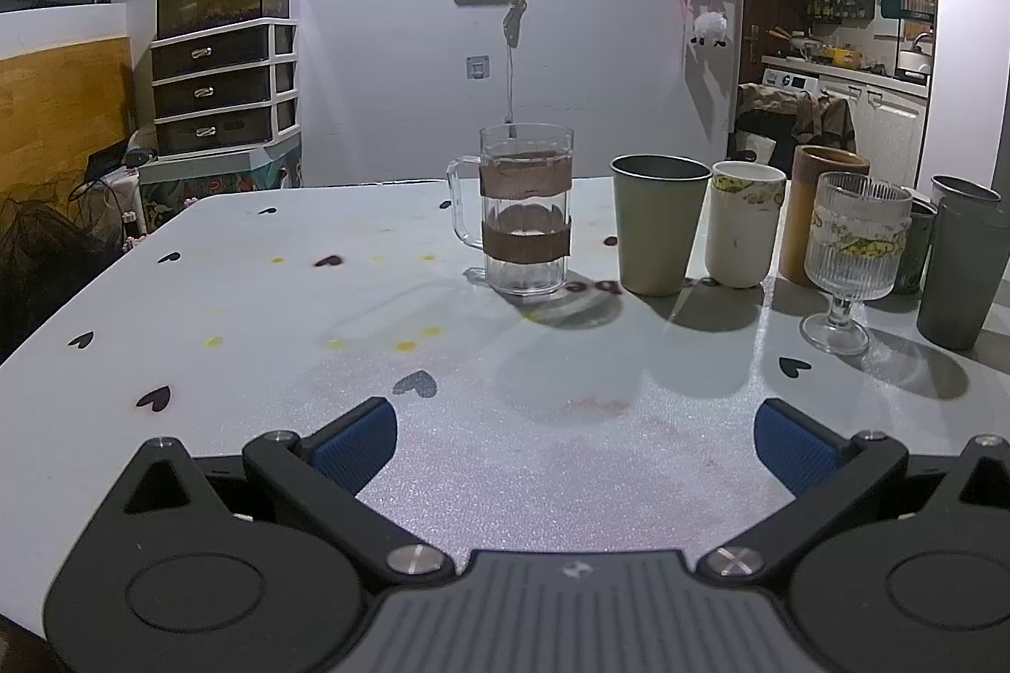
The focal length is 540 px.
width (the grey-green tumbler at <658, 224>) ... 6 cm
the dark grey tumbler at <962, 274> to the grey-green tumbler at <658, 224> straight line ... 24 cm
point-to-point distance the white table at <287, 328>–the white cup at <744, 224> ... 36 cm
the grey-green tumbler at <658, 224> estimated length ... 12 cm
viewer distance to the grey-green tumbler at <658, 224> ... 40 cm
estimated depth of the white cup ... 42 cm
